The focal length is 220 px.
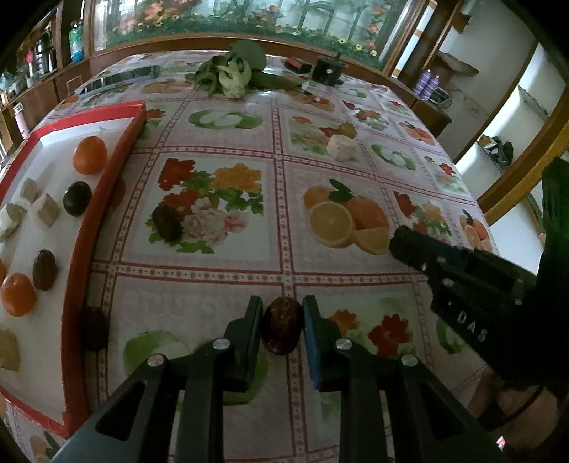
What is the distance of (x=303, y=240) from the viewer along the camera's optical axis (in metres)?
0.160

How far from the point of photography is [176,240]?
5.32 inches

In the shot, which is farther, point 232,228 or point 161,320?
point 232,228

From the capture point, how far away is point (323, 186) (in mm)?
194

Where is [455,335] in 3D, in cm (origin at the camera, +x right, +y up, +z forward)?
(17.2, -8.9, 15.1)

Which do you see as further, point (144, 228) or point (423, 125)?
point (423, 125)

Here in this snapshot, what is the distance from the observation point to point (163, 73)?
26.9 centimetres

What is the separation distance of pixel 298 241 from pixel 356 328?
7.5cm

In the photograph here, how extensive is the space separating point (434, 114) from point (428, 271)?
5.094 feet

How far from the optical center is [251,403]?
9.9cm

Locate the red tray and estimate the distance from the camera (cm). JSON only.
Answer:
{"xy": [106, 199], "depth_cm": 12.2}

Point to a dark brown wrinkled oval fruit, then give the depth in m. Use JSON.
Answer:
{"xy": [282, 330], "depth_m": 0.103}

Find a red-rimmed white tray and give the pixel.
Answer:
(76, 271)

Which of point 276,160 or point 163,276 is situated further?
point 276,160

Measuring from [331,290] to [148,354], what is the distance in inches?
4.93

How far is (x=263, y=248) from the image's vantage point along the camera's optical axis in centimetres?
14.9

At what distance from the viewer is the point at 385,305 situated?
0.151 metres

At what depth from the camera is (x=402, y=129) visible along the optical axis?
0.336 metres

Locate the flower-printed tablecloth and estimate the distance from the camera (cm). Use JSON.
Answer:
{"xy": [248, 277], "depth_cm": 13.6}

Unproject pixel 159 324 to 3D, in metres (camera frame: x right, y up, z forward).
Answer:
(-0.071, -0.046, 0.107)

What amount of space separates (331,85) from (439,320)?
469 millimetres
